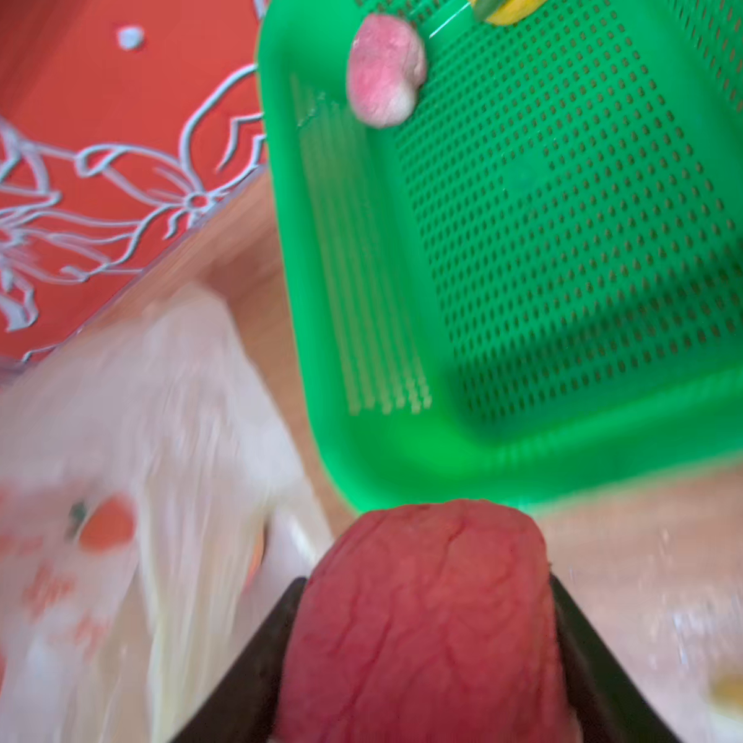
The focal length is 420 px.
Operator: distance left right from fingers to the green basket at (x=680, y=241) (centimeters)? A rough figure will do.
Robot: Right: 14 cm
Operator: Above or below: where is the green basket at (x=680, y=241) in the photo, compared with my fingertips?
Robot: Above
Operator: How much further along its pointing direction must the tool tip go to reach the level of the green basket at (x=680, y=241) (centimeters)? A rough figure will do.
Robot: About 17 cm
